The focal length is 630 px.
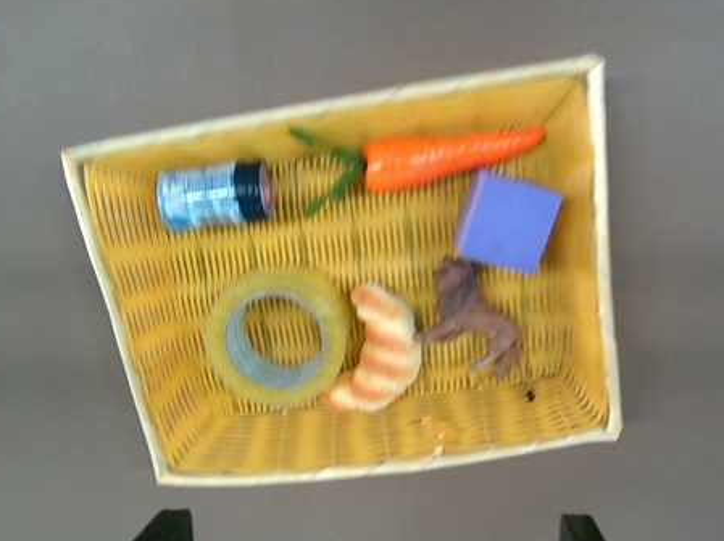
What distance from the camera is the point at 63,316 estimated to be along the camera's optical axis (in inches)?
22.63

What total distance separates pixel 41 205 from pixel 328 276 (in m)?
0.248

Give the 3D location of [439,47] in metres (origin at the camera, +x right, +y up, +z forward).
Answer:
(0.061, 0.173, 0.489)

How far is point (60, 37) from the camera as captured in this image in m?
0.522

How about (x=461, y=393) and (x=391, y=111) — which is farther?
(x=461, y=393)

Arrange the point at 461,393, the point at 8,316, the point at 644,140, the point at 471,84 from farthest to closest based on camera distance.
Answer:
the point at 8,316 → the point at 461,393 → the point at 644,140 → the point at 471,84

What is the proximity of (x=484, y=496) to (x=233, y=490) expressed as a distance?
23.9 cm

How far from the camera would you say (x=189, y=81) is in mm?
517

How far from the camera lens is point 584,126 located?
1.423 ft

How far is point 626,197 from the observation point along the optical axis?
0.495 meters

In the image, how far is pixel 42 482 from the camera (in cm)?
61.6

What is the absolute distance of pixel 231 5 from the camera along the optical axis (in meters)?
0.501

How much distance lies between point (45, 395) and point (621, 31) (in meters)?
0.586

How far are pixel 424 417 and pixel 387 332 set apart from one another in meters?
0.085

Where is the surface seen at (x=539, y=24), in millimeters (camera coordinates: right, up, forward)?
(137, 189, 476)

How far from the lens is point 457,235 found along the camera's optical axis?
0.494 m

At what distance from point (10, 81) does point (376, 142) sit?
302 mm

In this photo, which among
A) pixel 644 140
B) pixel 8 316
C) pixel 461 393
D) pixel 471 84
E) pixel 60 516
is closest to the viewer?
pixel 471 84

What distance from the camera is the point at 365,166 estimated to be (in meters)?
0.497

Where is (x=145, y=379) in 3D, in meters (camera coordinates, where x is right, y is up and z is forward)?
(-0.176, -0.090, 0.527)

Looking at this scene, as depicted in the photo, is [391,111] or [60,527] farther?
[60,527]

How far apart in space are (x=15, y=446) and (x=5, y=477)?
0.036m

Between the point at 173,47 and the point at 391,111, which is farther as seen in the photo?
the point at 173,47
